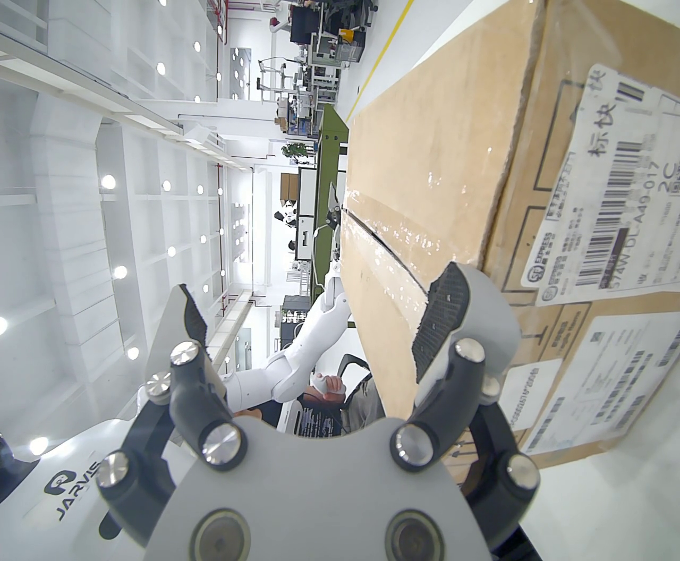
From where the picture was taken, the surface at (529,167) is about 8 cm away.
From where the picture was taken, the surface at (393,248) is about 18 cm away.
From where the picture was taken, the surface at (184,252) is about 582 cm away.
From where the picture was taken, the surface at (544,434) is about 13 cm away.
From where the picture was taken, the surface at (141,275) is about 470 cm away.
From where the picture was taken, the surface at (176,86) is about 497 cm away.
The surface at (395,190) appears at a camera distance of 17 cm.
